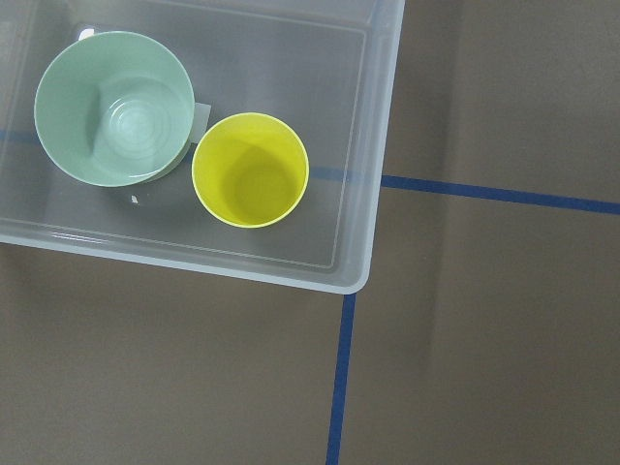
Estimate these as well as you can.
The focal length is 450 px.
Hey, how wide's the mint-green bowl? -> 0.118 meters
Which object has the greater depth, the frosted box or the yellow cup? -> the yellow cup
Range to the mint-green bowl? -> 0.378 meters
